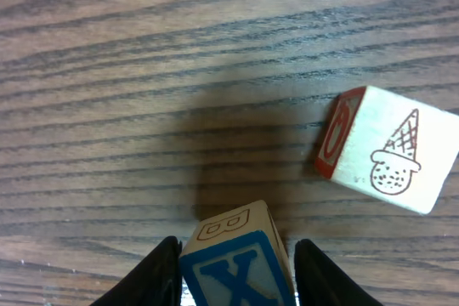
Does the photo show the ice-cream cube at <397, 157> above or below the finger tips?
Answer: above
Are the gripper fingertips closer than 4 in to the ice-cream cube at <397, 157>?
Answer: yep
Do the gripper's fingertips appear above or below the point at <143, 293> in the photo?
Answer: above
